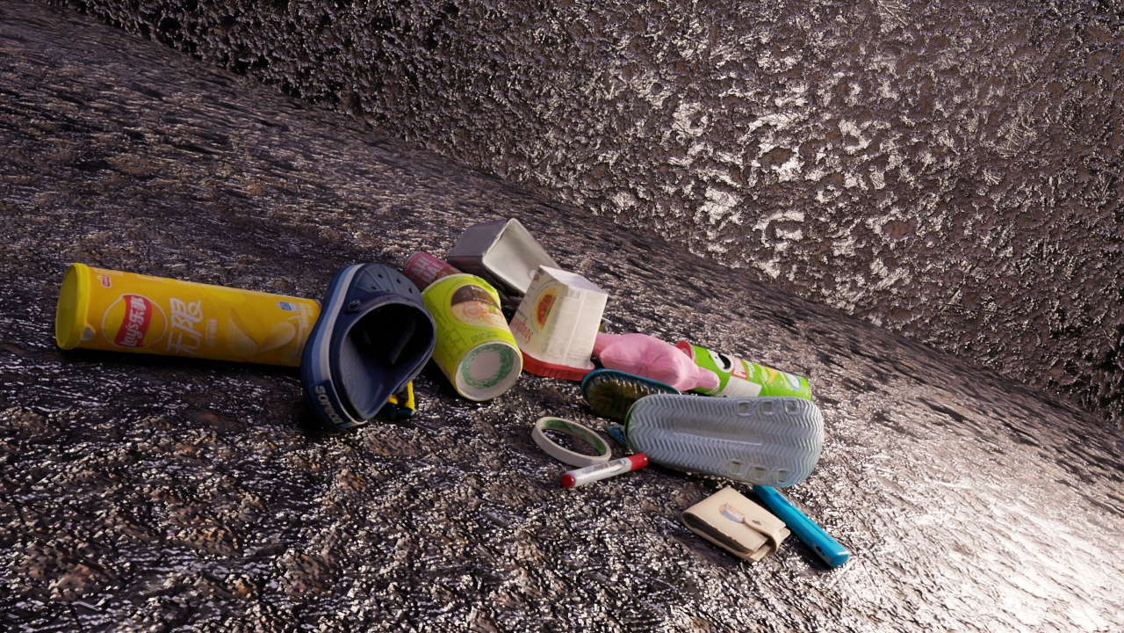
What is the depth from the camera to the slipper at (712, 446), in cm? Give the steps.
Edge pixels: (625, 439), (823, 441)
Physical size parallel to the image plane ≈ 22.9 cm
Size in the image = sqrt((823 - 625)^2 + (441 - 439)^2) = 198 px
Focal length ≈ 810 px
Depth = focal length * physical size / size in the image = 810 * 22.9 / 198 = 93.7 cm
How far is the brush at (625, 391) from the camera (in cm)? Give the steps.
Edge pixels: (593, 370), (679, 394)
Physical size parallel to the image plane ≈ 11.3 cm
Size in the image = sqrt((679 - 593)^2 + (394 - 370)^2) = 89 px
Depth = focal length * physical size / size in the image = 810 * 11.3 / 89 = 102.8 cm
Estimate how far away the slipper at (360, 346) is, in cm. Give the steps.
Edge pixels: (358, 263), (358, 426)
Physical size parallel to the image plane ≈ 15.6 cm
Size in the image = 426 - 263 = 163 px
Depth = focal length * physical size / size in the image = 810 * 15.6 / 163 = 77.5 cm
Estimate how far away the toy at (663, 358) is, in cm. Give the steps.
Edge pixels: (594, 341), (719, 380)
Physical size parallel to the image plane ≈ 18.5 cm
Size in the image = sqrt((719 - 594)^2 + (380 - 341)^2) = 131 px
Depth = focal length * physical size / size in the image = 810 * 18.5 / 131 = 114.4 cm
